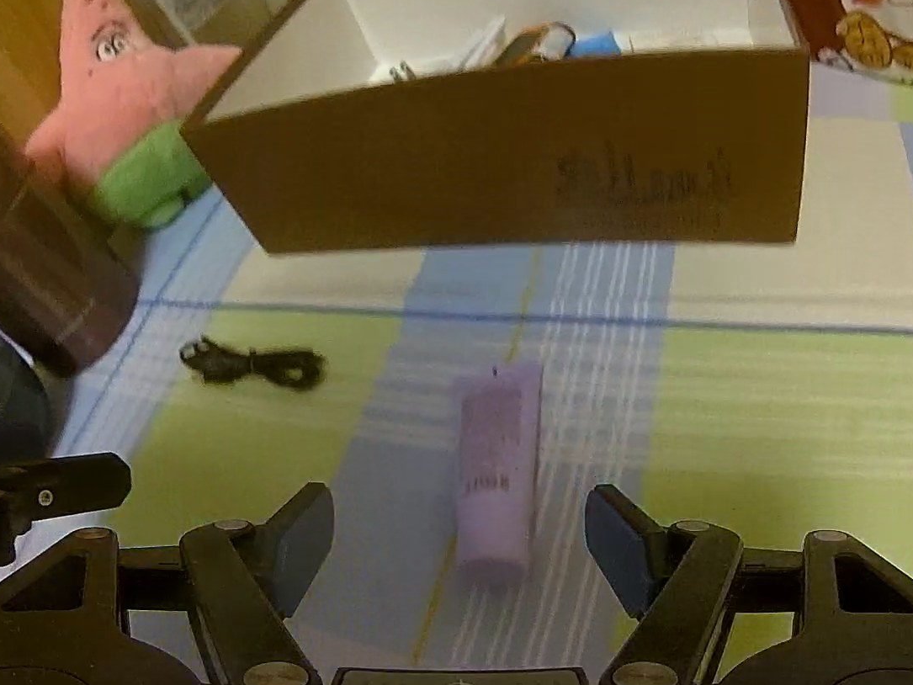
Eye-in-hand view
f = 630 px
Scanning the photo from its right edge to its left, does the centre come after or before the brown box at 682,141?
Answer:
after
If the ratio of the length of the lavender tube to the length of the brown box at 682,141 were reported as less than 1, would that be an error?
Answer:
no
Would the lavender tube fit inside a box that only just holds the brown box at 682,141?
Answer:
yes
